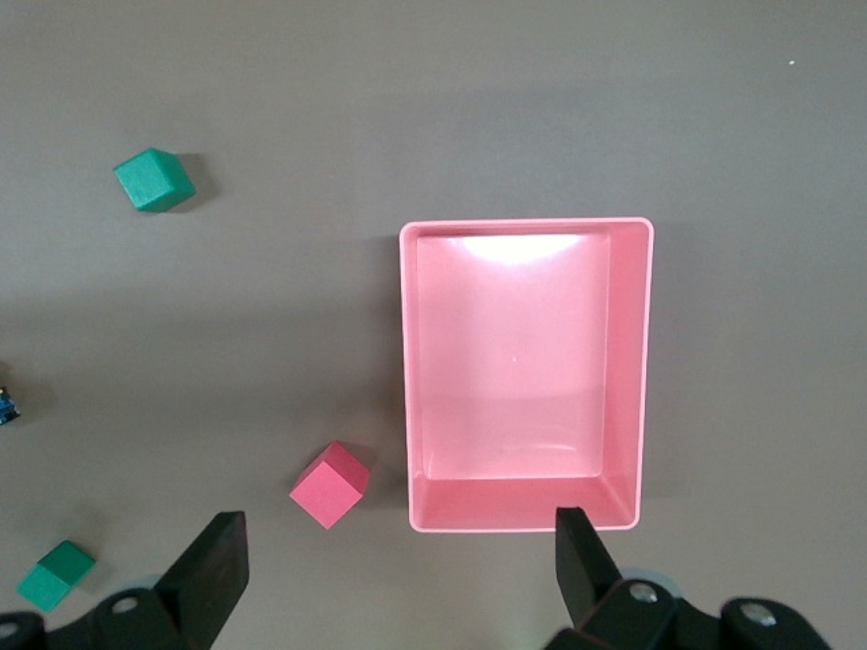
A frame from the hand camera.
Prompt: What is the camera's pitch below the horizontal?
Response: About 80°.

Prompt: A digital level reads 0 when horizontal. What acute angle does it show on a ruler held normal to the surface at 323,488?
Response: About 90°.

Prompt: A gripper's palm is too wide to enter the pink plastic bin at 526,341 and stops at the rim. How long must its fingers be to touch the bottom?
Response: About 93mm.

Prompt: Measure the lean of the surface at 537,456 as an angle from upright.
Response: About 90°.

